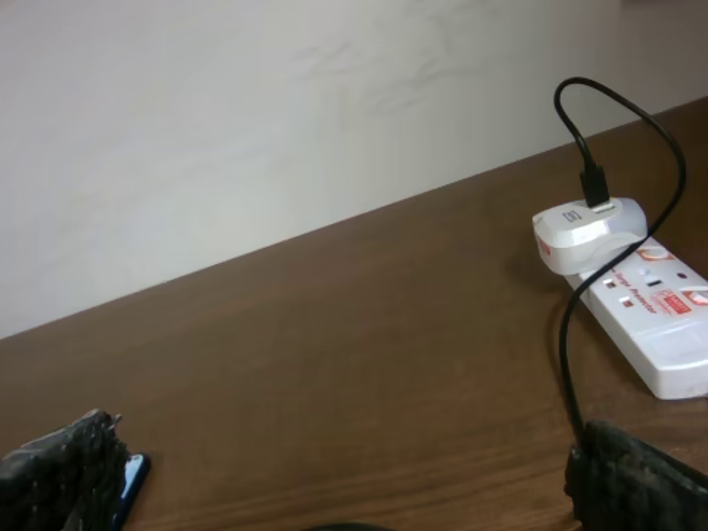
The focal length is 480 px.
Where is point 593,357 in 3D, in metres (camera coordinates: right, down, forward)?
(0.155, 0.059, 0.308)

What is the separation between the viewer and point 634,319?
11.32 inches

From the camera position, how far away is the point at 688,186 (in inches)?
17.10

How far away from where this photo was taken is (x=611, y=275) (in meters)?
0.326

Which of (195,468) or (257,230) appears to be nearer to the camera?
(195,468)

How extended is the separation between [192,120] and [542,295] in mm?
435

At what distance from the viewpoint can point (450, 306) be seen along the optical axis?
0.406 metres

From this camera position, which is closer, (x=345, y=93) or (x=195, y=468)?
(x=195, y=468)

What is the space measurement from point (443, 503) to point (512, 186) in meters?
0.391

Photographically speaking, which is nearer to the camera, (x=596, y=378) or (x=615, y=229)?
(x=596, y=378)

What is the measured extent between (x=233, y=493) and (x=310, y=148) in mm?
403

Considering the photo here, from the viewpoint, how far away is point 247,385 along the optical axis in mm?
408

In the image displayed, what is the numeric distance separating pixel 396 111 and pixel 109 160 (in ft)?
1.164

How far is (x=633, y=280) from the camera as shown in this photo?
12.35 inches

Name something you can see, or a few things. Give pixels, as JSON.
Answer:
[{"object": "cable", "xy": [565, 354]}]

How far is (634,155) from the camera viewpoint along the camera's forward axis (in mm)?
518

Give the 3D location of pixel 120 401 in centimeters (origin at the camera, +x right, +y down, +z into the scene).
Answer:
(-22.3, 13.0, 45.3)

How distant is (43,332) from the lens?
67.0cm
